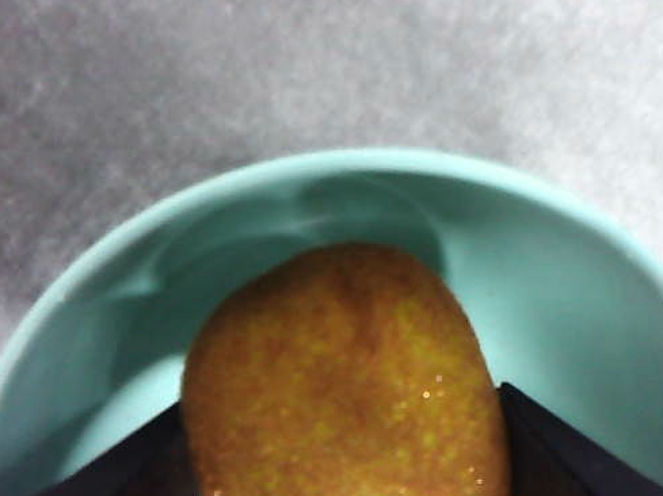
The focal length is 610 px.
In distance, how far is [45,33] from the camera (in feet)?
0.425

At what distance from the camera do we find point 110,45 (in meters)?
0.131

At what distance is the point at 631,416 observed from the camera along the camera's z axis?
0.104 meters

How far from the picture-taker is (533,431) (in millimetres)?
99

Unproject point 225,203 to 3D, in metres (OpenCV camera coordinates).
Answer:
(-0.017, -0.007, 0.099)

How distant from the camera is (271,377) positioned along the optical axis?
0.095 meters

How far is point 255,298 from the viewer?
0.105 m

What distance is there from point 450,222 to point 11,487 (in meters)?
0.088

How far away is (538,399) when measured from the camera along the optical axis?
125 mm

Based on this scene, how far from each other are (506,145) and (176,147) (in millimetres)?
74

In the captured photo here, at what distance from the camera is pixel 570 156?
0.466 feet

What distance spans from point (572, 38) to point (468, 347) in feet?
0.250

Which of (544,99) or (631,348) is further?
(544,99)

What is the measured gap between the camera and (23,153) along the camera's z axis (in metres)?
0.137

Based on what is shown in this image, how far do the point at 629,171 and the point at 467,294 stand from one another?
4.9cm

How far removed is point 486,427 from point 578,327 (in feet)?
0.078

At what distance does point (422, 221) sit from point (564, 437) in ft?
0.162

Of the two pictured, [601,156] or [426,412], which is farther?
[601,156]

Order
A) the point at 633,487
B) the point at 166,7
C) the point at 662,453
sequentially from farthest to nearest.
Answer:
the point at 166,7, the point at 662,453, the point at 633,487

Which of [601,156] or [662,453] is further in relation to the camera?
[601,156]

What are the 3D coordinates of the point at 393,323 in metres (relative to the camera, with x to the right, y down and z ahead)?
(0.010, 0.012, 0.097)

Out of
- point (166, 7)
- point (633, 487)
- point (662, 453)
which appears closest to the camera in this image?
point (633, 487)

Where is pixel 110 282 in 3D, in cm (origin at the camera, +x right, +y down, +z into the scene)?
(-3.5, 0.5, 9.8)
